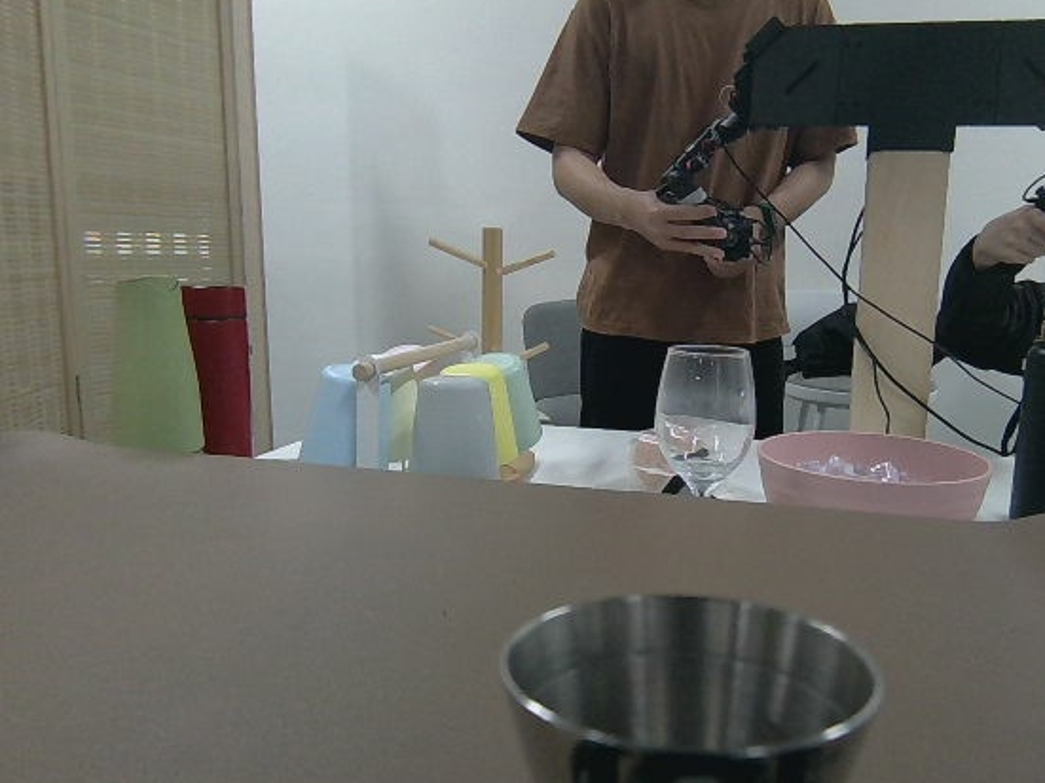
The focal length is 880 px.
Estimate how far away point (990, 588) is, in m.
0.451
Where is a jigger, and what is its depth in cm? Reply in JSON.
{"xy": [693, 725], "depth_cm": 13.3}
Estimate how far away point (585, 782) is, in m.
0.102
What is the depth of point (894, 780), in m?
0.286
